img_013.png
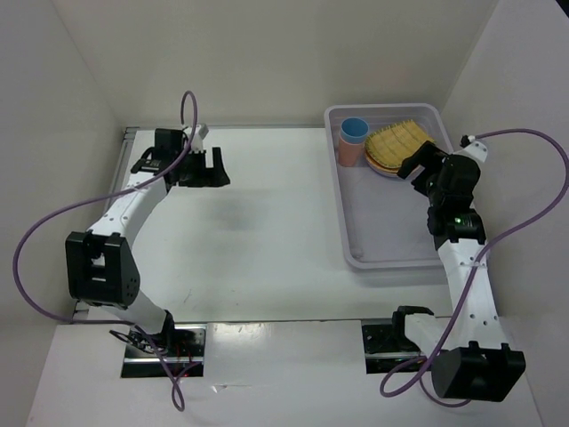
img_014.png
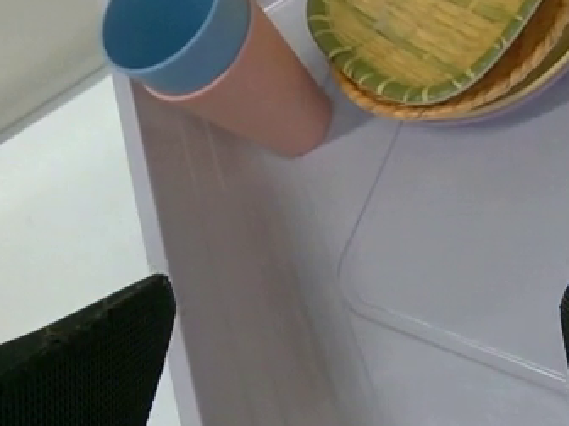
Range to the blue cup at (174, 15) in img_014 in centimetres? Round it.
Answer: 43
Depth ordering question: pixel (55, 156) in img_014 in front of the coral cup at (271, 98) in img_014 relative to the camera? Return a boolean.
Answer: False
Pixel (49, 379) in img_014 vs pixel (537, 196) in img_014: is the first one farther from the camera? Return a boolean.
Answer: False
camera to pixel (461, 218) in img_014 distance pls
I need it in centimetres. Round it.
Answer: 42
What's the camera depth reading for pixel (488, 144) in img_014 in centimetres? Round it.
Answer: 43
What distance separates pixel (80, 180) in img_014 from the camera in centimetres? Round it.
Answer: 63
